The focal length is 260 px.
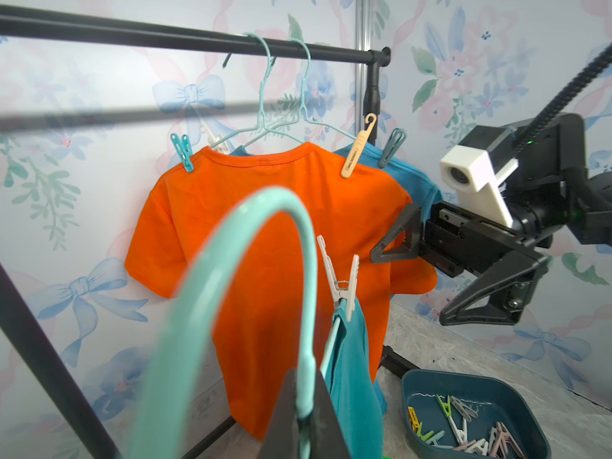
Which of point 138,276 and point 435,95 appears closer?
point 138,276

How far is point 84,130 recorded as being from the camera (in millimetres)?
415

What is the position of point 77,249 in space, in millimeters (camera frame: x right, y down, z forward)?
(-396, 33, 440)

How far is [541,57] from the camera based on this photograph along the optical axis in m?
0.527

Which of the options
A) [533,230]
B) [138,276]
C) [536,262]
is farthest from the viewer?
[138,276]

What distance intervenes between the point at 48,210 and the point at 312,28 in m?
0.683

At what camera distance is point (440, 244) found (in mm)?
296

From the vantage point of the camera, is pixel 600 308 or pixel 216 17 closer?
pixel 216 17

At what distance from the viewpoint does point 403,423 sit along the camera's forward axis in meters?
0.570

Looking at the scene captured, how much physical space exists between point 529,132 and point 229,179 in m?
0.352

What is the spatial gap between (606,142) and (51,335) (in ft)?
3.495

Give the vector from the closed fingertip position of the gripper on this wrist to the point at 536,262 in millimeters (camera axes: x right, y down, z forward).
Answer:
(179, -28, 106)

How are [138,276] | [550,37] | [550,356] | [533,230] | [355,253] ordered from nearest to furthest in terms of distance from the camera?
1. [533,230]
2. [355,253]
3. [138,276]
4. [550,37]
5. [550,356]

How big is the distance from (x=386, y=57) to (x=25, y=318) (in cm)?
63.4

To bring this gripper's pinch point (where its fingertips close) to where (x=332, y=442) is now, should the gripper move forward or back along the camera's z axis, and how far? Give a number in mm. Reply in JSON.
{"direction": "back", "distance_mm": 33}

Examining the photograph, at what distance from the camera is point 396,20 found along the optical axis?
0.708 metres

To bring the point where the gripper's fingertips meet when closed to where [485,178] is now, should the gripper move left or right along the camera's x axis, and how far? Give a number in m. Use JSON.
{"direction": "right", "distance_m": 0.147}

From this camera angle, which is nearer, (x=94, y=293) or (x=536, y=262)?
(x=536, y=262)

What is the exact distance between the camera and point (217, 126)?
1.835 ft

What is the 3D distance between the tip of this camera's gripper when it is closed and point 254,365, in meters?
0.458

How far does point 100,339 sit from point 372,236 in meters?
0.545

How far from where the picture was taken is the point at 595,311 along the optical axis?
0.577 meters

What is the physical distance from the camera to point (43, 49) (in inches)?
14.46

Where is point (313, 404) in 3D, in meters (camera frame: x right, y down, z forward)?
(0.002, 0.047, 0.074)

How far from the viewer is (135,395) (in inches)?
22.06

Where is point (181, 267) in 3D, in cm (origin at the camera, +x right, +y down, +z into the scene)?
(-23.2, 6.6, 47.4)

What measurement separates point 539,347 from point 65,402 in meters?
0.975
